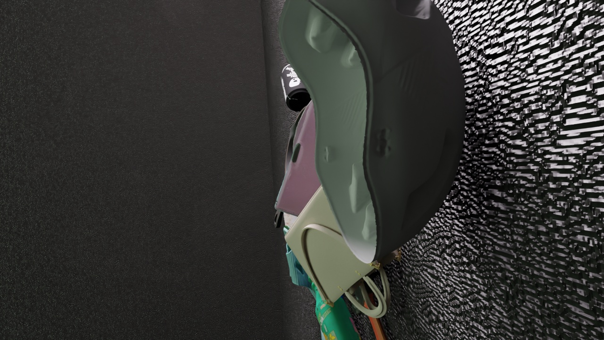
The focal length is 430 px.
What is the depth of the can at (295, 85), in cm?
124.7
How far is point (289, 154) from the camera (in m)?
1.105
